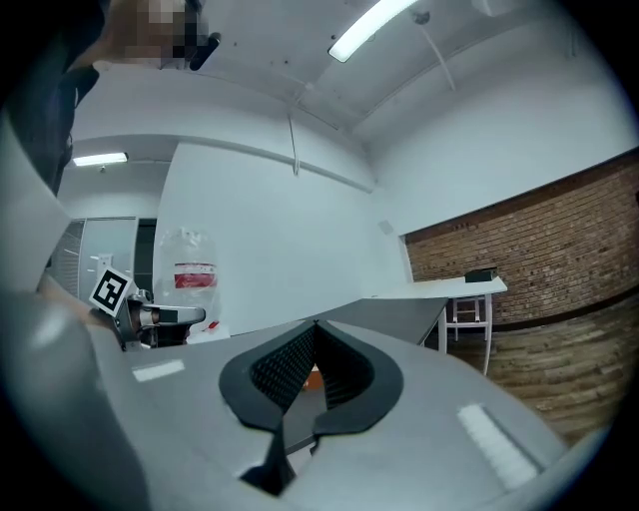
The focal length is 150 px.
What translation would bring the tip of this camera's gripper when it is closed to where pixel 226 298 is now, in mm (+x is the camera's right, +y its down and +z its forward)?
(-525, 239, 658)

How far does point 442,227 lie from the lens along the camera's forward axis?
141.4 centimetres

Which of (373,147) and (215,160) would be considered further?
(373,147)

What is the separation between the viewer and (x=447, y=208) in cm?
127.9

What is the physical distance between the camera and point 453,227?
4.313 ft

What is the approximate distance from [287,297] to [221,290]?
0.414 meters

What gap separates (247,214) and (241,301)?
565mm

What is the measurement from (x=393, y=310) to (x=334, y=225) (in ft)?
2.845

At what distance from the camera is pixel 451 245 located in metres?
1.339

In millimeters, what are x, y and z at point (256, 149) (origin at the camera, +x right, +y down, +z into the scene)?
(-505, -791, 1037)

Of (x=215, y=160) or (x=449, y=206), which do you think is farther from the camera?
(x=449, y=206)

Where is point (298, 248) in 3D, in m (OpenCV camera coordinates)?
(-0.156, 0.000, 1.108)

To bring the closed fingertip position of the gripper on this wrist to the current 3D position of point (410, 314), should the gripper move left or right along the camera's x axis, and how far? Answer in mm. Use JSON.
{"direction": "right", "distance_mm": 480}

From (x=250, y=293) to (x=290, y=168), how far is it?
1076 millimetres

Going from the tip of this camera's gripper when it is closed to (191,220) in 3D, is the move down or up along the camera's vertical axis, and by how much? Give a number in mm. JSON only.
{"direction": "up", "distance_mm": 219}

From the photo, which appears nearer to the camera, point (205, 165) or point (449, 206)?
point (205, 165)

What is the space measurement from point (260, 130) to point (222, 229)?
957 mm

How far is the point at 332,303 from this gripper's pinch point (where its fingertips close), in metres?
1.131

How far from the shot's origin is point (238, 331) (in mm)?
752

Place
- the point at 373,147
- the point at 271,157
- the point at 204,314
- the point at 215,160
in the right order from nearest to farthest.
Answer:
the point at 204,314 → the point at 215,160 → the point at 271,157 → the point at 373,147

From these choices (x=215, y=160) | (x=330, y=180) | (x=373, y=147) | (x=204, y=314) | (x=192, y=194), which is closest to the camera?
(x=204, y=314)

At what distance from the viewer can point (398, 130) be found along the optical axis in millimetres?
1587

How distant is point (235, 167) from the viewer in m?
0.962

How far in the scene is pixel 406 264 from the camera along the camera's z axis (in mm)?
1718

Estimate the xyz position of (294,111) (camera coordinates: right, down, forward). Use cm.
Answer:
(-28.8, -156.7, 137.5)

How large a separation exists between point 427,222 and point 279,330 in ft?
6.163

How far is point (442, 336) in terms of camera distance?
715 mm
